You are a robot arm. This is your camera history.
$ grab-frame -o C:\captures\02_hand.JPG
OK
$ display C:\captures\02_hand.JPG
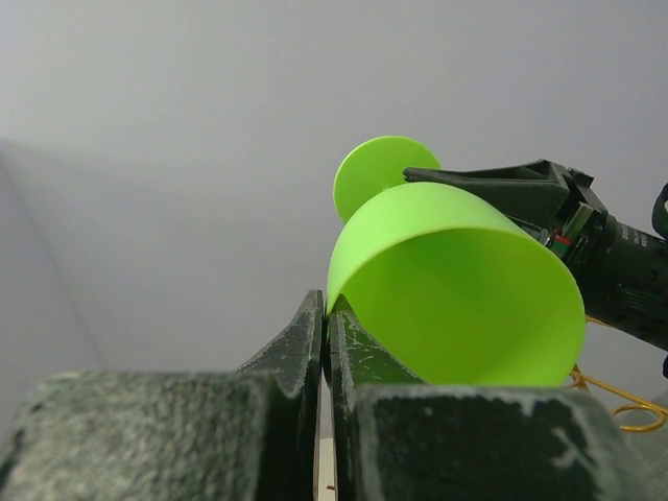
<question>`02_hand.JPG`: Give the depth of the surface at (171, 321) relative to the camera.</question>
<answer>65.4 cm</answer>
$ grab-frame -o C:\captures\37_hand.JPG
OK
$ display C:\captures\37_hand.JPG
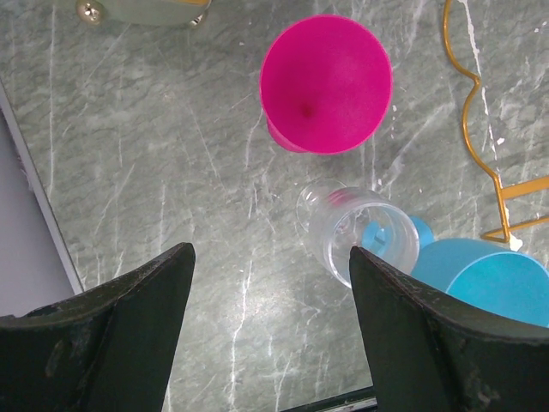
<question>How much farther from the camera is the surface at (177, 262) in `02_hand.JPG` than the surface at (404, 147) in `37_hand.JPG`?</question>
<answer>27.4 cm</answer>
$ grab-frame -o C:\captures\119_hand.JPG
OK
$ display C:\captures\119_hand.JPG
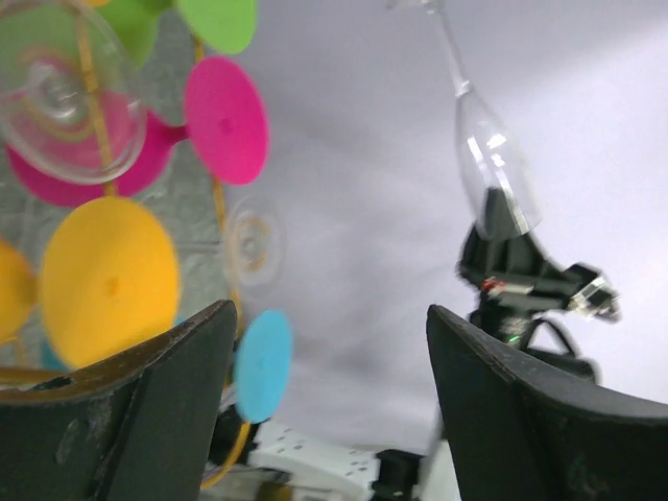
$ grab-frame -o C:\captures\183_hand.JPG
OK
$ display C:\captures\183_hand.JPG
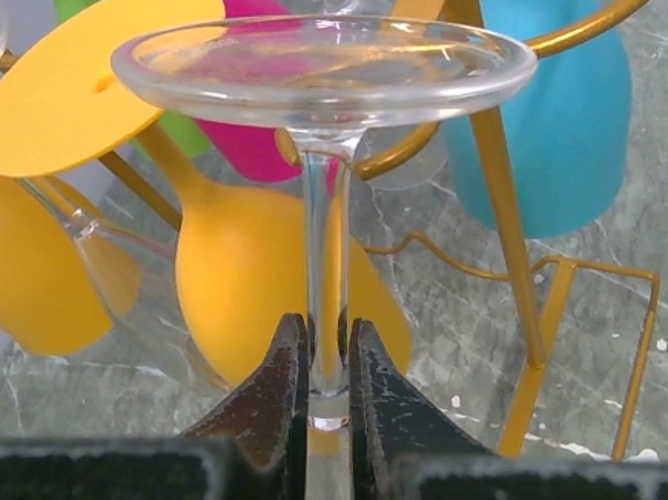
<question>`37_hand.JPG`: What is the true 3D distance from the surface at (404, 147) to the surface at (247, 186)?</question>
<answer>18.2 cm</answer>
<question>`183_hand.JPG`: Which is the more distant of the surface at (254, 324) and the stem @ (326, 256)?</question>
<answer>The surface at (254, 324)</answer>
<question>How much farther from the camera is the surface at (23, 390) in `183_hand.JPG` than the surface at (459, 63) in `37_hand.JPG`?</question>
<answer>20.2 cm</answer>
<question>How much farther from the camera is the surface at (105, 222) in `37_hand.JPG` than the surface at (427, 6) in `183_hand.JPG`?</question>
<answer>24.5 cm</answer>
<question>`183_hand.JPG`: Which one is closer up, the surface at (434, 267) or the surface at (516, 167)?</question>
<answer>The surface at (516, 167)</answer>
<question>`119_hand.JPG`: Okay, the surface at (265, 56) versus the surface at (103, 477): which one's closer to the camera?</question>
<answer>The surface at (103, 477)</answer>
